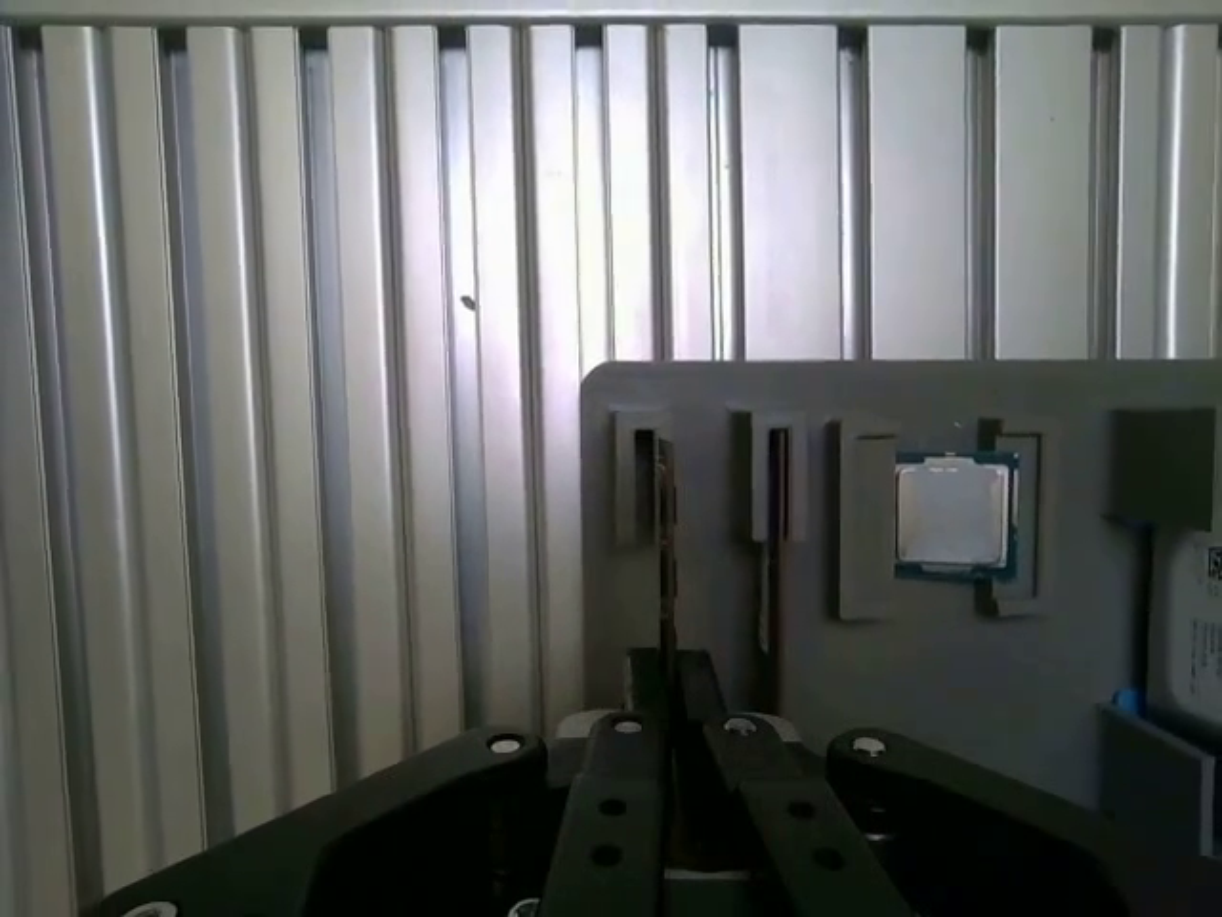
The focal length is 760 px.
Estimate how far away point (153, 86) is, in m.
0.214
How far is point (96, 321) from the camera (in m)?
0.217
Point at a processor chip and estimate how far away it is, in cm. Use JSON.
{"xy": [951, 495], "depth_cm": 21.6}
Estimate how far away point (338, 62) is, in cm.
21.6
